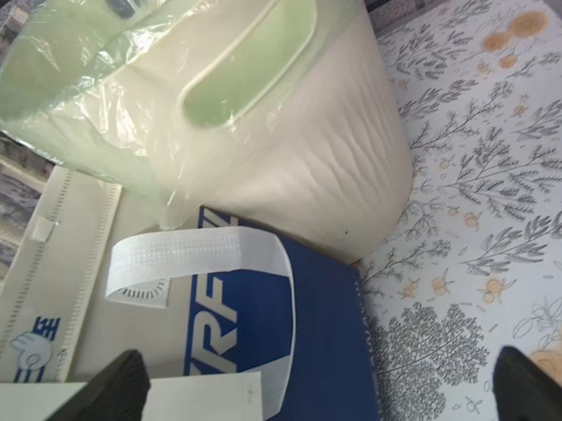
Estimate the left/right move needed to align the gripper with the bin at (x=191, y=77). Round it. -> Estimate: 6 cm left.
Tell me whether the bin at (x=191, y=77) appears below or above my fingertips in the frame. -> In the frame, the bin at (x=191, y=77) is above the fingertips.
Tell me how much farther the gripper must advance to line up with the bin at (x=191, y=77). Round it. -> 10 cm or so.
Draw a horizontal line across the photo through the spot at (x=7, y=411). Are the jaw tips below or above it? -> In the photo, the jaw tips are above the spot at (x=7, y=411).
